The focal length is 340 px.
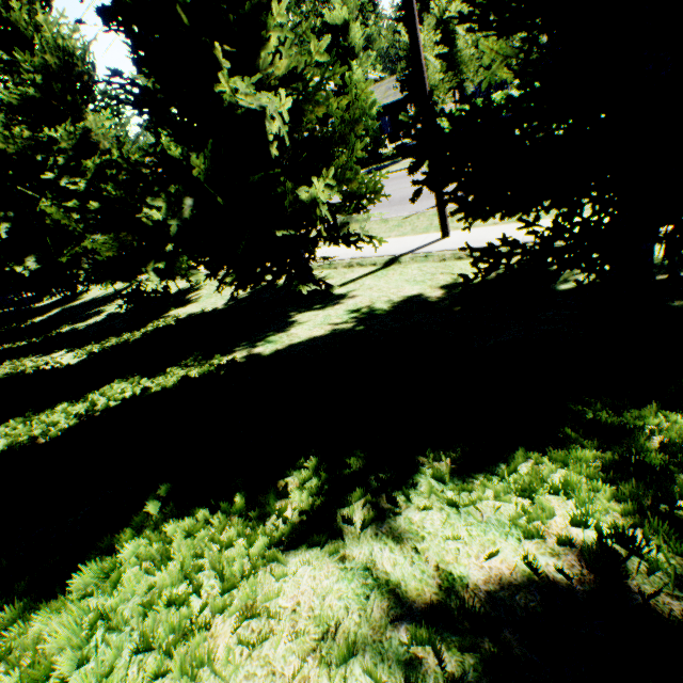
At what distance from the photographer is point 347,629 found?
1.34m

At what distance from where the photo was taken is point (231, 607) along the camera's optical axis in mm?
1512

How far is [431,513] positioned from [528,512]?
48 centimetres

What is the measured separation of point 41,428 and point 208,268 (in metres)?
3.36

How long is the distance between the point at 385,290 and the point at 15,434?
6424 mm

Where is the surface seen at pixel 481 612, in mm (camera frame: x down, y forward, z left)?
(1080, 1363, -560)

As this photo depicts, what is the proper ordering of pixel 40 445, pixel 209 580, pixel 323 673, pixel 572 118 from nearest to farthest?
pixel 323 673
pixel 209 580
pixel 572 118
pixel 40 445

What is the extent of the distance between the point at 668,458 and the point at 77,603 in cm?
292

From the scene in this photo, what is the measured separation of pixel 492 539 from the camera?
5.44 ft

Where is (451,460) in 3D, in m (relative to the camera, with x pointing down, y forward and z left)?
(0.75, 2.17, -0.70)

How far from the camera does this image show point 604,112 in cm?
277

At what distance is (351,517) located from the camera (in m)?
1.92

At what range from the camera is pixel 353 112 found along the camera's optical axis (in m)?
5.71

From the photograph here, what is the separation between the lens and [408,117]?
4367 mm

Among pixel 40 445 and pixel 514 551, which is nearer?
pixel 514 551

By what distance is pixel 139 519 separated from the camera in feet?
6.17

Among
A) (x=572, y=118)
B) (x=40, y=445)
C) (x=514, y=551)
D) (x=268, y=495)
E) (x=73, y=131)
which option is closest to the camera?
(x=514, y=551)

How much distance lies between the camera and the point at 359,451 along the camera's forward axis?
8.16ft

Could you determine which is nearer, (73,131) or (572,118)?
(572,118)

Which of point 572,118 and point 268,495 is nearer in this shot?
point 268,495

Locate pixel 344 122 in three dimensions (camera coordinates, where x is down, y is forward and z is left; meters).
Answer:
(-4.09, 6.37, -0.05)

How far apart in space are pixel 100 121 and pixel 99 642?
1065cm

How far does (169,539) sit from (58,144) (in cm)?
1060
